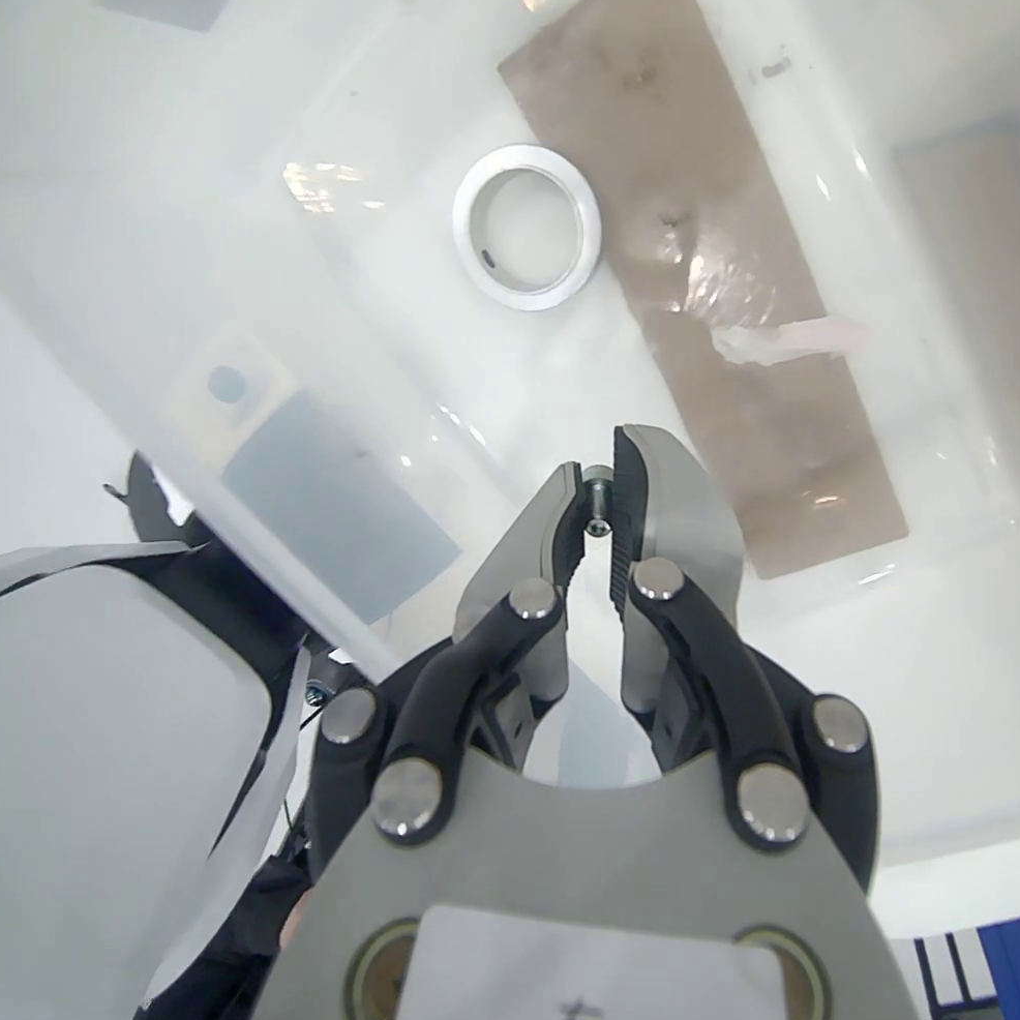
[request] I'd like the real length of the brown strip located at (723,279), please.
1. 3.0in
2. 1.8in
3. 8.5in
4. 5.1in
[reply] 3
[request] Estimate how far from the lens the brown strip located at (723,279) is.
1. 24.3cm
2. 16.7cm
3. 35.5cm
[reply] 2
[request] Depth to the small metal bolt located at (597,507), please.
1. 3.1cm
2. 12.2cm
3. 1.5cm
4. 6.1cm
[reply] 2
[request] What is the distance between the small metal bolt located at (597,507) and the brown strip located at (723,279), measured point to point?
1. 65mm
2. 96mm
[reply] 2
